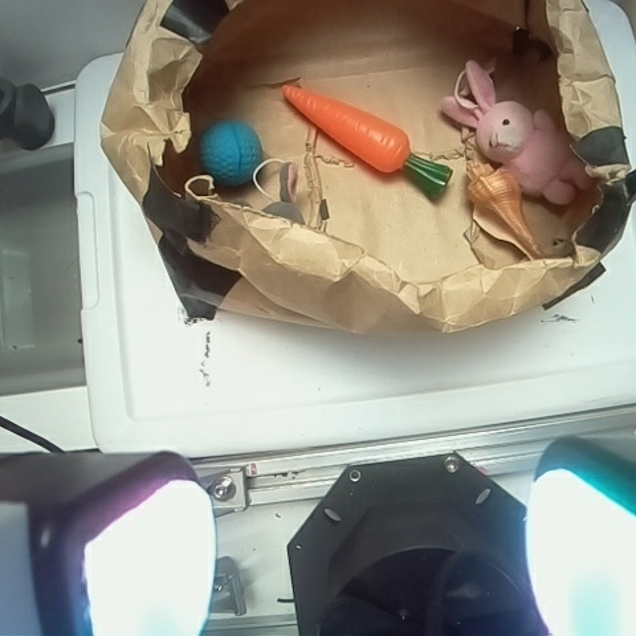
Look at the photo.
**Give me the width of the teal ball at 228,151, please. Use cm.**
About 3.9 centimeters, judging by the image.

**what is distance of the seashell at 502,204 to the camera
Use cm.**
Maybe 26.6 centimeters.

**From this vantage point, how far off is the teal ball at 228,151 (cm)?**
Maybe 26.6 centimeters.

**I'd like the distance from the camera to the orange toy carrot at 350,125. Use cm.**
Close to 28.4 centimeters.

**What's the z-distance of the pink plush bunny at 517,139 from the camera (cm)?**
Approximately 26.3 centimeters.

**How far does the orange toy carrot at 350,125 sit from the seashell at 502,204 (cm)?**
I get 11.1 centimeters.

